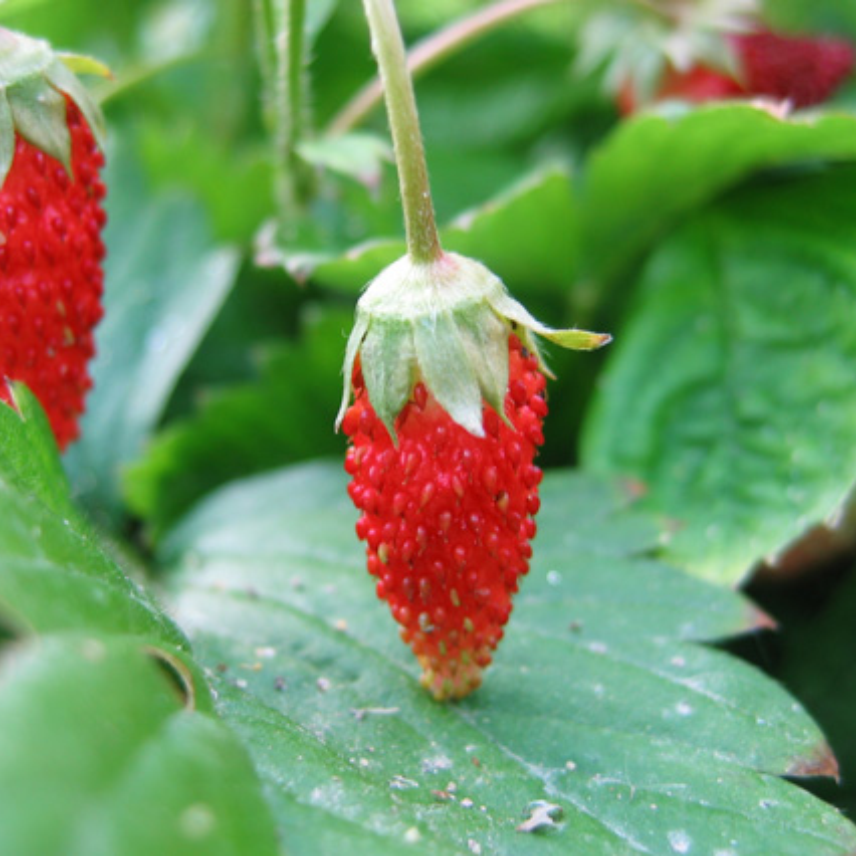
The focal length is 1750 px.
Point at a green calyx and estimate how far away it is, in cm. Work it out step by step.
Pixel: (443, 338)
Endpoints: (346, 346), (609, 336)
Span in pixels = sqrt((609 - 346)^2 + (346 - 336)^2) = 263 px
Physical span ≈ 1.2 cm
Depth = focal length * physical span / span in pixels = 1750 * 1.2 / 263 = 8.0 cm
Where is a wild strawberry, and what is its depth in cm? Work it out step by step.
Pixel: (445, 455)
Endpoints: (445, 254), (449, 696)
Span in pixels = sqrt((449 - 445)^2 + (696 - 254)^2) = 442 px
Physical span ≈ 2.1 cm
Depth = focal length * physical span / span in pixels = 1750 * 2.1 / 442 = 8.3 cm
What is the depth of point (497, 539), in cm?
8.4
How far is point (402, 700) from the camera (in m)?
0.09
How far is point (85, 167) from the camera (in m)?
0.09
